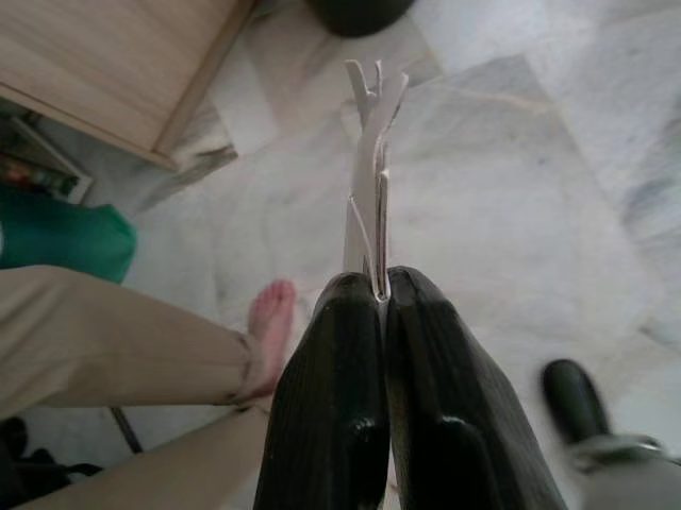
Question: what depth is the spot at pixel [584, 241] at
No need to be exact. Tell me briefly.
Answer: 64 cm.

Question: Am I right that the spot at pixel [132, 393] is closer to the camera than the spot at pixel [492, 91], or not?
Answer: Yes.

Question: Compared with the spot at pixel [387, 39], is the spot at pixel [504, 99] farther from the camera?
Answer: No.

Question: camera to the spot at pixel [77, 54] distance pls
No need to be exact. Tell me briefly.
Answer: Around 68 cm.

